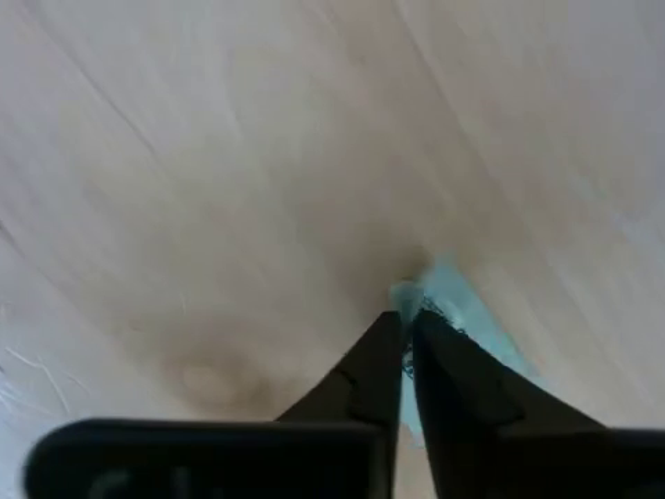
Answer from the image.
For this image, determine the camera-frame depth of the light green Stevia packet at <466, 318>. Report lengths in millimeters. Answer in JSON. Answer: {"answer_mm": 114}
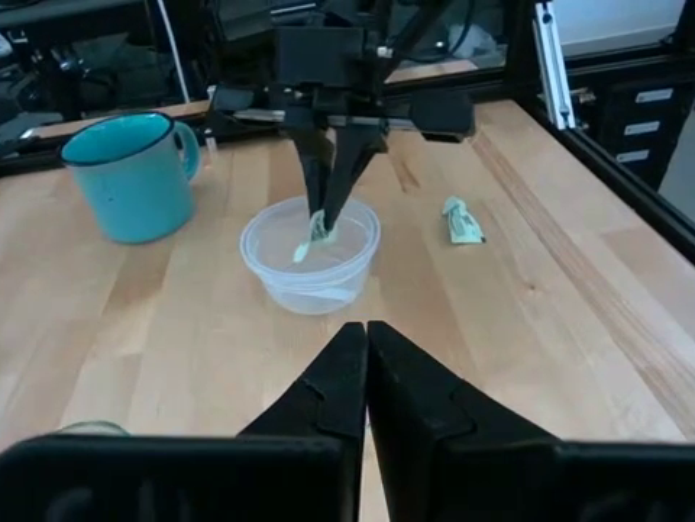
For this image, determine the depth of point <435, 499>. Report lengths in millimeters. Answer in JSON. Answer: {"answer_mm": 62}
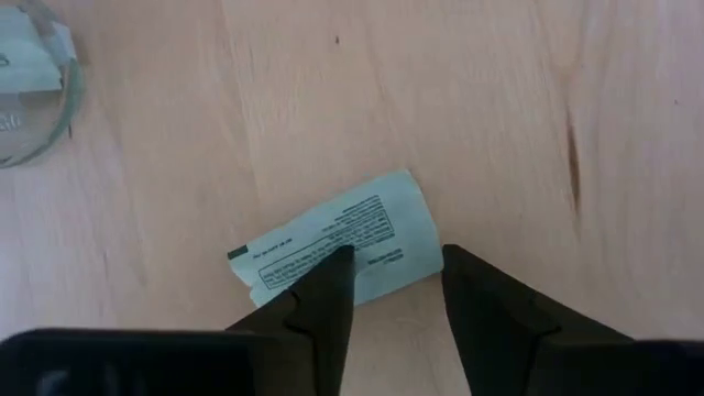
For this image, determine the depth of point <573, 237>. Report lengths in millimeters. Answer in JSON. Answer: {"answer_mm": 106}
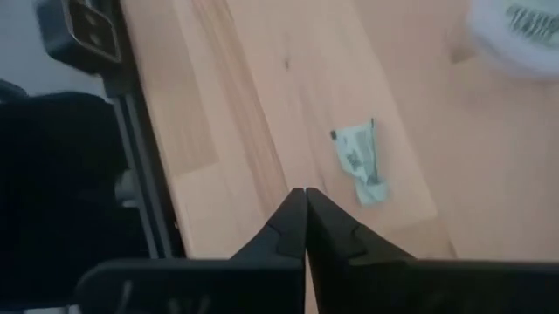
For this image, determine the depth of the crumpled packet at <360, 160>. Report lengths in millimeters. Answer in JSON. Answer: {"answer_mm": 198}
